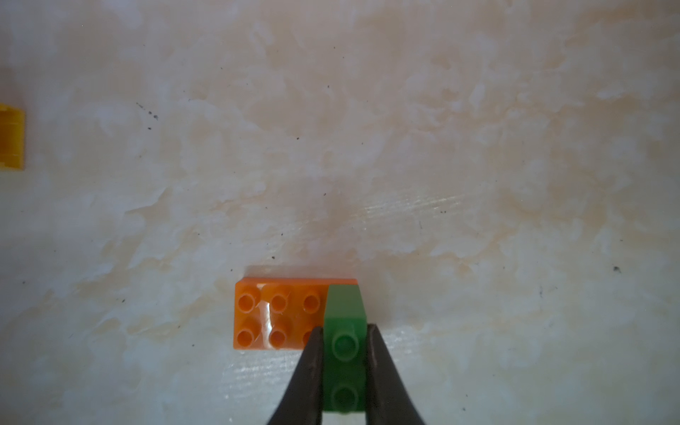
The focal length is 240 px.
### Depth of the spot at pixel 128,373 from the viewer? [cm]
Around 12.9 centimeters.

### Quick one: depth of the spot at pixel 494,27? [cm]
It's about 14.4 centimeters away.

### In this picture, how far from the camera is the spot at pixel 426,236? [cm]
It's 13.7 centimeters away.

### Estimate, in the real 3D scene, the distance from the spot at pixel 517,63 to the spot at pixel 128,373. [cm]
Looks like 27.7 centimeters.

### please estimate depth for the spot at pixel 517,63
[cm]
Looks like 14.3 centimeters.

